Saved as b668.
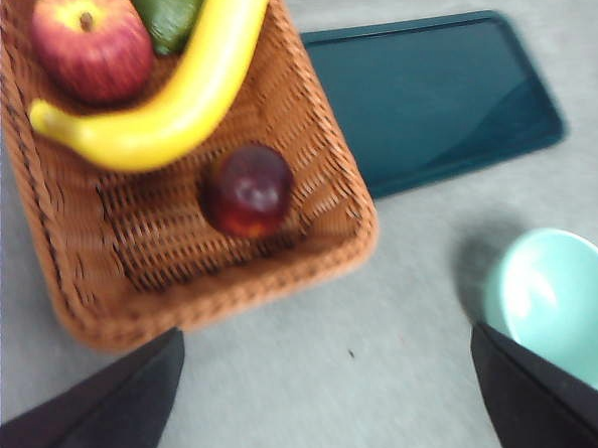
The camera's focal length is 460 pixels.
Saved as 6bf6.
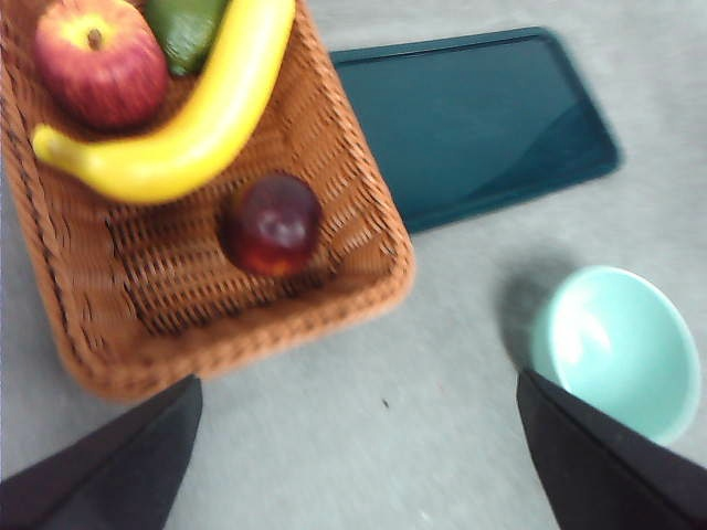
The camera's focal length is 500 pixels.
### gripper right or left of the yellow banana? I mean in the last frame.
Right.

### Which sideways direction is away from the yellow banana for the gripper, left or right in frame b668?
Right.

